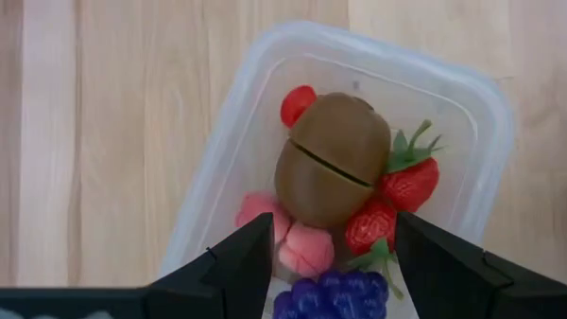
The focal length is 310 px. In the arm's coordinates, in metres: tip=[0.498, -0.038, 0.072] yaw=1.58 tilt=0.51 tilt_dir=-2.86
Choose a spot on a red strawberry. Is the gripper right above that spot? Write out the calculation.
Red strawberry: pixel (370, 225)
Going straight down, the gripper lands at: (337, 221)
Error right in the image ≈ 0.015 m
Error up in the image ≈ -0.002 m
Image right, in the arm's axes = (cos(yaw), sin(yaw)) = (cos(1.58), sin(1.58)) = (-0.009, 1.000)
Image up, in the arm's axes = (-sin(yaw), cos(yaw)) = (-1.000, -0.009)
Move = error right × image right + error up × image up = 0.015 × (-0.009, 1.000) + (-0.002) × (-1.000, -0.009) = (0.002, 0.015) m
New position = tip + move = (0.498, -0.038) + (0.002, 0.015) = (0.500, -0.023) m
Distance to move = √(0.002² + 0.015²) = 0.015 m
Lined up (within 0.02 m)? 0.015 < 0.02, so yes
